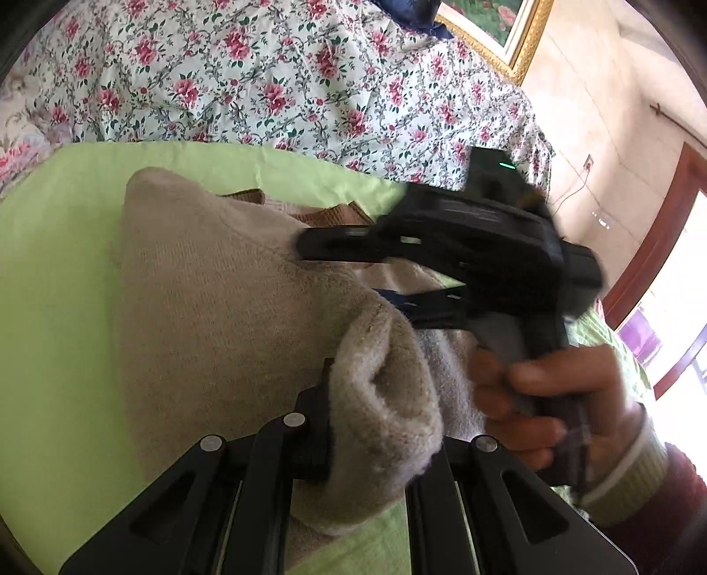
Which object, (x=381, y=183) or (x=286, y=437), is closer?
(x=286, y=437)

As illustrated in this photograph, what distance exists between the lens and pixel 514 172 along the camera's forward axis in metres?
0.133

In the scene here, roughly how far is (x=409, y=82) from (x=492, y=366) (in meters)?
0.511

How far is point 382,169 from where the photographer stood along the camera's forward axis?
499 mm

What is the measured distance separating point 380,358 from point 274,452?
1.82 inches

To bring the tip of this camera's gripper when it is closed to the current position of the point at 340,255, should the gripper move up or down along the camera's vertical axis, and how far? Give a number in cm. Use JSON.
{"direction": "up", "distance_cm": 5.4}

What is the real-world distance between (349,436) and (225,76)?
0.467m

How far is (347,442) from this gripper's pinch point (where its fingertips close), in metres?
0.060

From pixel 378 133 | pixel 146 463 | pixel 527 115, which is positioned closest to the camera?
pixel 146 463

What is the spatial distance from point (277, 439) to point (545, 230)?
0.124m

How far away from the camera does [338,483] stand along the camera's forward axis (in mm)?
70

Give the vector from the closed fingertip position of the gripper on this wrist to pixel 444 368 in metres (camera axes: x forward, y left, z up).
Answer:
(0.048, -0.068, -0.015)

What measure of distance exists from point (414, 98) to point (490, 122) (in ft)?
0.806

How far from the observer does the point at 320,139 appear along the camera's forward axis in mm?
421

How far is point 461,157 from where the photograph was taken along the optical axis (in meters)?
0.542

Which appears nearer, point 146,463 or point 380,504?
point 380,504

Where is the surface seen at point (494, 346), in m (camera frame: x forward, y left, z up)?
(0.118, -0.071, -0.024)

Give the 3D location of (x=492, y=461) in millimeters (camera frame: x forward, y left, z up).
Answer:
(60, -42, -48)

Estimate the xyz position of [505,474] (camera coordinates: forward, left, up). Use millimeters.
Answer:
(55, -44, -50)

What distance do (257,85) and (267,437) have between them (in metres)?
0.459

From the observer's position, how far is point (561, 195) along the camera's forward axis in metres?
1.041

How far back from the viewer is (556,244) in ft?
0.300

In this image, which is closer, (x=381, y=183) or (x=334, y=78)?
(x=334, y=78)

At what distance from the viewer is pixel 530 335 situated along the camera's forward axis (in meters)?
0.108

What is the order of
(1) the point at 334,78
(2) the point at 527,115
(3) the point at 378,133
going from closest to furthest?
(1) the point at 334,78 → (3) the point at 378,133 → (2) the point at 527,115

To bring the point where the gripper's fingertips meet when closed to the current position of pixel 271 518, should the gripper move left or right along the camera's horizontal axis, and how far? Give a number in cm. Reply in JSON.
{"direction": "left", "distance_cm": 1.7}

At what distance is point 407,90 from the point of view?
396 mm
